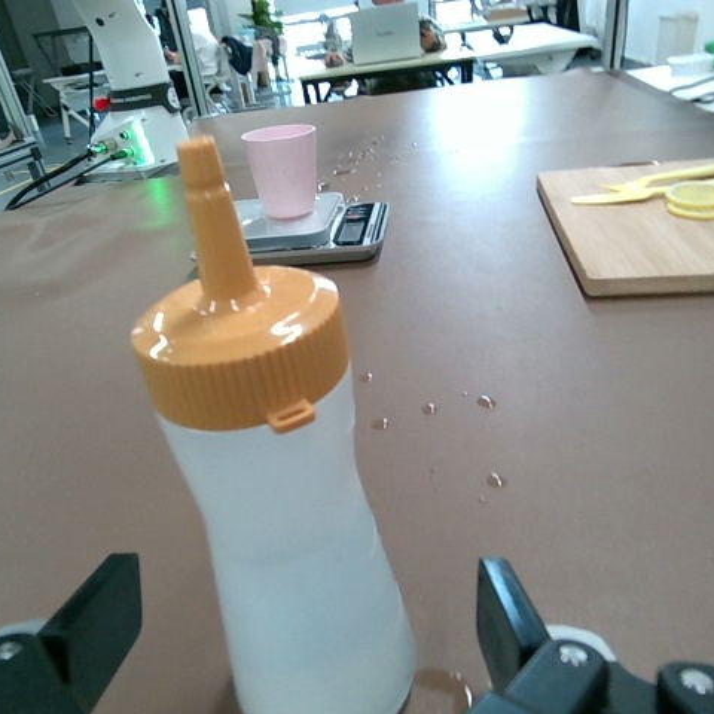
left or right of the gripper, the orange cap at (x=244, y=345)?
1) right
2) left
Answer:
2
